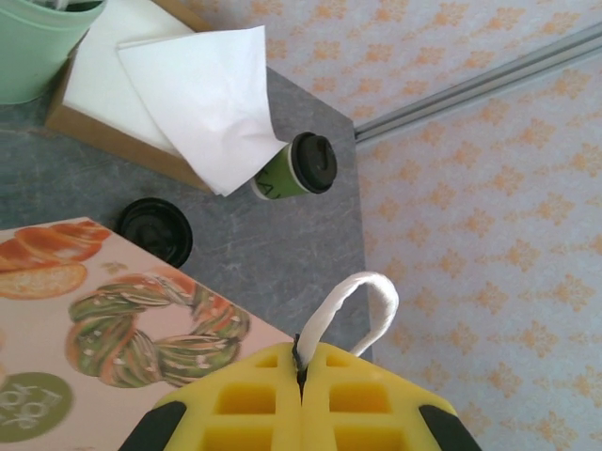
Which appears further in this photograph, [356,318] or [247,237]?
[356,318]

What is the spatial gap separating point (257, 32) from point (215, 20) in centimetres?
11.2

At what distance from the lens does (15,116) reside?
0.357 m

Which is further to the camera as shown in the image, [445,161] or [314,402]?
[445,161]

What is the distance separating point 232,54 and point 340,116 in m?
0.380

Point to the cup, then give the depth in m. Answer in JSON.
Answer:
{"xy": [299, 169], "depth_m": 0.500}

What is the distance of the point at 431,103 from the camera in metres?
0.782

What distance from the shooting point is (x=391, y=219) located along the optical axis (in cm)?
83.5

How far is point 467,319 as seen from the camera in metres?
0.697

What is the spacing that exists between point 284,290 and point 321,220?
0.171 metres

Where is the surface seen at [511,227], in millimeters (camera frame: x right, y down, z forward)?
(391, 3, 669)

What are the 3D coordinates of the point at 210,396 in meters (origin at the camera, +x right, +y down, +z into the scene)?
(-0.015, 0.031, 0.066)

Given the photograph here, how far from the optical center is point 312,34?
1.974ft

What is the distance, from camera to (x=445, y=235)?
0.748 meters

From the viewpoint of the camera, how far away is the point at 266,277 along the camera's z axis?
566 millimetres

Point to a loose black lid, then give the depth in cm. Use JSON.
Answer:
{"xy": [155, 230], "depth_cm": 43.8}

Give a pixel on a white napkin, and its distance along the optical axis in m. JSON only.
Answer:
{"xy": [207, 94], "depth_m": 0.486}

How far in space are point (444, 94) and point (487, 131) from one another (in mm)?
118

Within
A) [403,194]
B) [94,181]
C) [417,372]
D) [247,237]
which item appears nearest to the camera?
[94,181]

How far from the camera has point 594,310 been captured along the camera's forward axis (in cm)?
57.4
